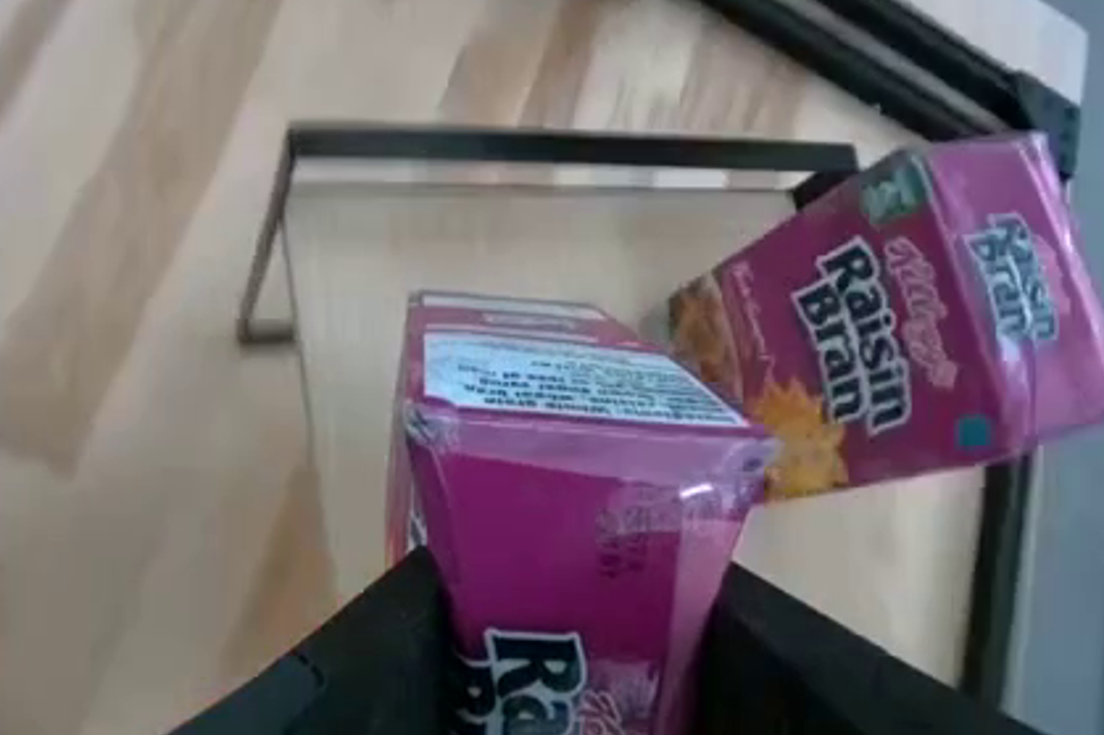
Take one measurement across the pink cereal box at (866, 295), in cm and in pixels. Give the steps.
Actual size ≈ 7.1 cm
Edges: (830, 194), (930, 469)
Size in pixels = sqrt((930 - 830)^2 + (469 - 194)^2) = 293 px
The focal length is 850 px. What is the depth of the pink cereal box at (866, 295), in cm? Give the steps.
Distance from the camera = focal length * actual size / size in pixels = 850 * 7.1 / 293 = 20.6 cm
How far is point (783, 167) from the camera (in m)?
0.287
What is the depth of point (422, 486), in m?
0.087
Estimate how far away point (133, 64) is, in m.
0.406
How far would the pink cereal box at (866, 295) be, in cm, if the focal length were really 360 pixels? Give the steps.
Distance from the camera = focal length * actual size / size in pixels = 360 * 7.1 / 293 = 8.7 cm
